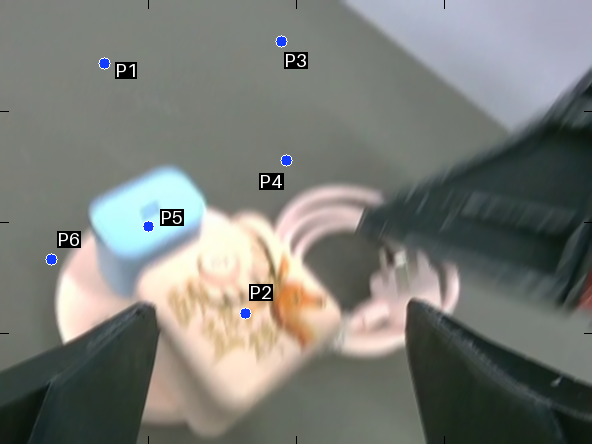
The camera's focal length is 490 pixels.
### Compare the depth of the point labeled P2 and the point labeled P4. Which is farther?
the point labeled P4

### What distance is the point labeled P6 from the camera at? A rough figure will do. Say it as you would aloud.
twenty-four centimetres

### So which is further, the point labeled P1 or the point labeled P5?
the point labeled P1

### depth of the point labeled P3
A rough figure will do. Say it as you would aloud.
thirty-eight centimetres

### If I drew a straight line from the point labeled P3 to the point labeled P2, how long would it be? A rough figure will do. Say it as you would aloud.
twenty-eight centimetres

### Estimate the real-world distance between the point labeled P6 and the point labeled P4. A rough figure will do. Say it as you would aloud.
fifteen centimetres

